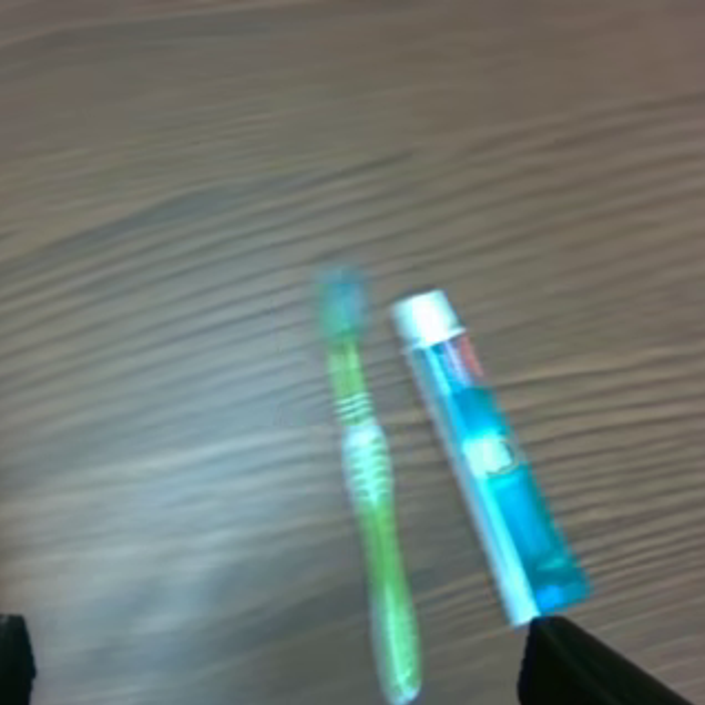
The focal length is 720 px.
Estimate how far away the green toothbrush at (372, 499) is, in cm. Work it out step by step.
True size ≈ 19.2 cm
Edges: (337, 272), (405, 703)
Apparent size = √((405 − 337)² + (703 − 272)²) = 436 px
Depth = focal length × true size ÷ apparent size = 720 × 19.2 ÷ 436 = 31.7 cm
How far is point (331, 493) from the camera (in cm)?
31.7
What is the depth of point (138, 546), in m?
0.311
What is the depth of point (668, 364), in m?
0.331
